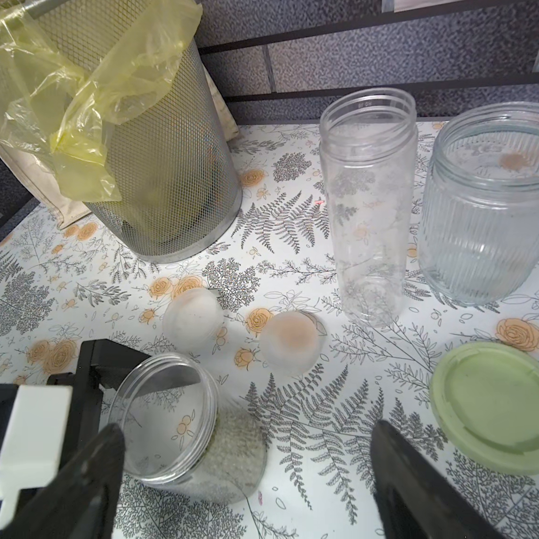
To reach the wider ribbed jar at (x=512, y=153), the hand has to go right.
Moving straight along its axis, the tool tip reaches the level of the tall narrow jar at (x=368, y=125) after 0.139 m.
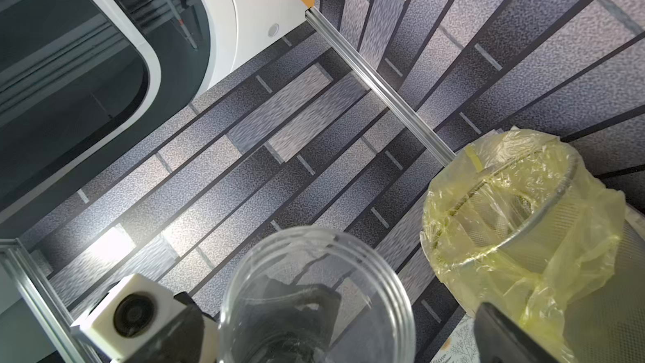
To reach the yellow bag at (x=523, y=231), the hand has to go right.
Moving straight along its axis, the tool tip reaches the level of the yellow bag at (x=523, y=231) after 0.175 m.
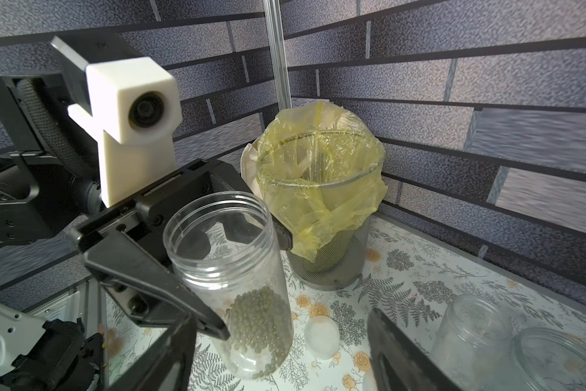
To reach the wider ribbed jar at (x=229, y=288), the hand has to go left.
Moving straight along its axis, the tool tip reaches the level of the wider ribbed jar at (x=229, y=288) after 0.019 m.
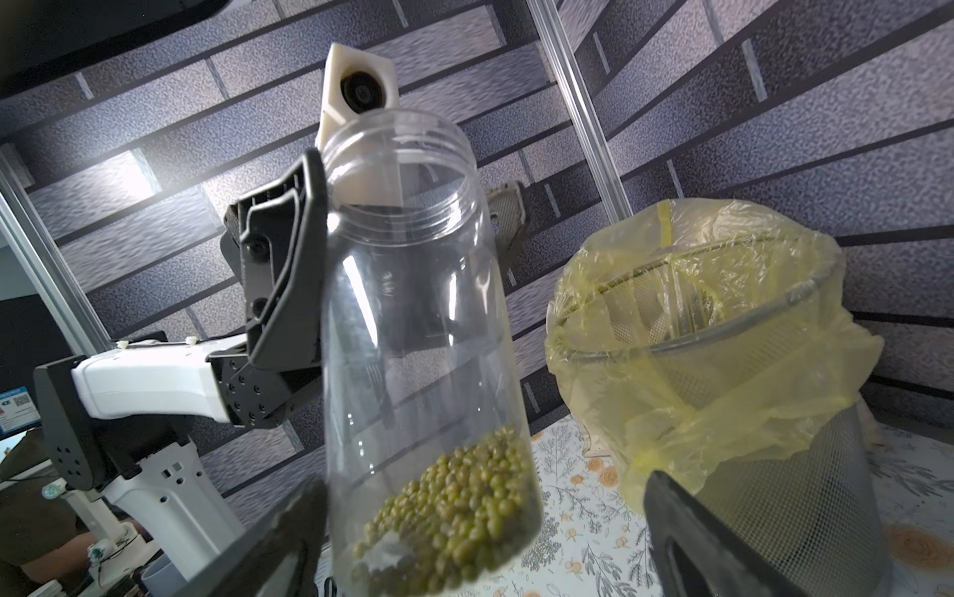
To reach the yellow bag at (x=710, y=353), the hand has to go right.
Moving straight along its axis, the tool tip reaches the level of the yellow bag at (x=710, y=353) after 0.121 m.
